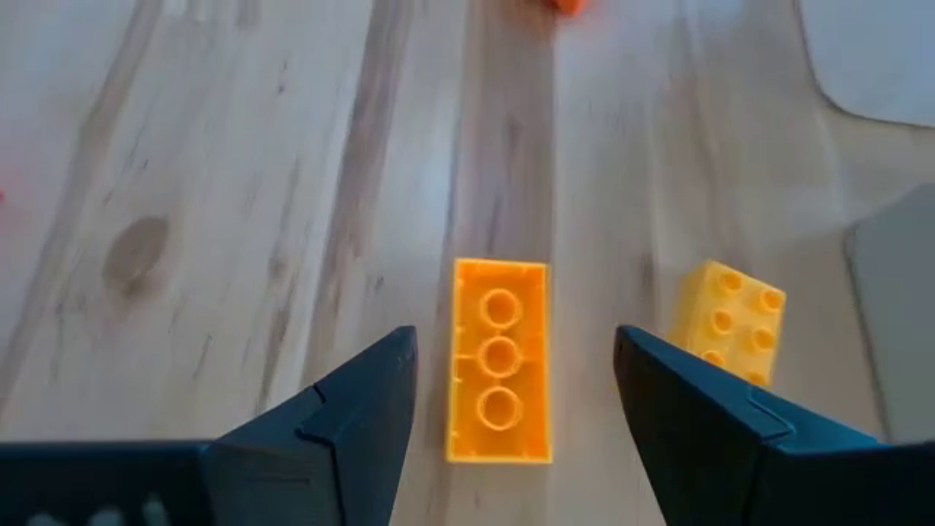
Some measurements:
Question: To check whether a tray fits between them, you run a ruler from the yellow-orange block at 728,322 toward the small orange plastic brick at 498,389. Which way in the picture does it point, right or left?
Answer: left

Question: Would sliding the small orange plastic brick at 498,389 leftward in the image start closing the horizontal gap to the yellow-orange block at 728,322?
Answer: no

